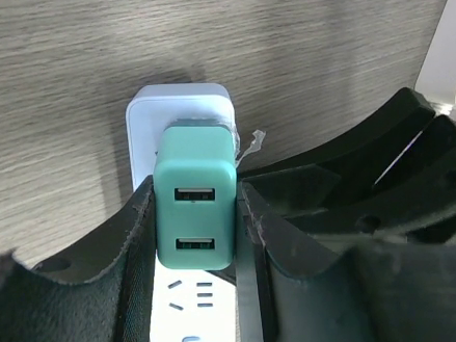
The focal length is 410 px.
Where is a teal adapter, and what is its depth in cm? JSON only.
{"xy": [194, 177], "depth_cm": 12.6}
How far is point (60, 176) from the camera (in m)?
0.181
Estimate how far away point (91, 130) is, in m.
0.181
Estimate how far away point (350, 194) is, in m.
0.194
